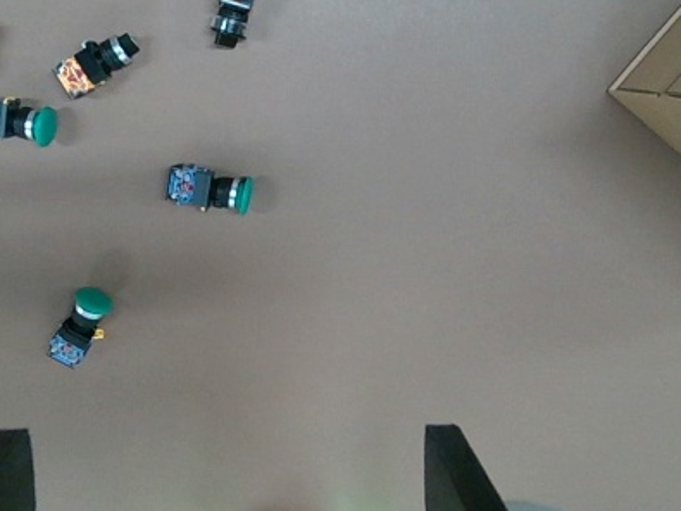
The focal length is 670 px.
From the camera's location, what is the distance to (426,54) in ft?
2.05

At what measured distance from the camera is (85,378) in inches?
27.45

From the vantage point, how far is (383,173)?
25.79 inches

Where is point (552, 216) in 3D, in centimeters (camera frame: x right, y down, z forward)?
(20.8, -4.0, 68.2)

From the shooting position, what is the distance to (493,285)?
0.70 metres

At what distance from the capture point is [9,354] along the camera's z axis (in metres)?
0.68

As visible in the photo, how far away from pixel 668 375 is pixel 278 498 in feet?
1.42

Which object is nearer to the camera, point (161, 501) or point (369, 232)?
point (369, 232)

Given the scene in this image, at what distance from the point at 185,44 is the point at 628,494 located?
0.67m

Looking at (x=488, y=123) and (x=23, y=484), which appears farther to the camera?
(x=488, y=123)

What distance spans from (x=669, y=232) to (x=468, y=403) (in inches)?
10.48

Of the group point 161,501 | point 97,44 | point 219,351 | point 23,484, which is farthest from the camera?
point 161,501

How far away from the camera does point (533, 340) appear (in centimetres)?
72.1

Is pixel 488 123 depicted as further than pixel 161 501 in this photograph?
No

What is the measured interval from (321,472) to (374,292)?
214 mm

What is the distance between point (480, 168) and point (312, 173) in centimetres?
16.3

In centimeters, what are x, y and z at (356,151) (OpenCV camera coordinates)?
(1.4, -10.2, 64.6)

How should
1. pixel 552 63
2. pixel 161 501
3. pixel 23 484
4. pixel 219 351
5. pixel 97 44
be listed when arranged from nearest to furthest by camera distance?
pixel 23 484, pixel 97 44, pixel 552 63, pixel 219 351, pixel 161 501

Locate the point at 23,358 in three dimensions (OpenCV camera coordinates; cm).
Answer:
(-33.5, 10.9, 68.5)

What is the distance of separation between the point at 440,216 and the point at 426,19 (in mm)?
190

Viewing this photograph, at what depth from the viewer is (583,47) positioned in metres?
0.63

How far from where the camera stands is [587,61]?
0.64m

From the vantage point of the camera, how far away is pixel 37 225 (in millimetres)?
643
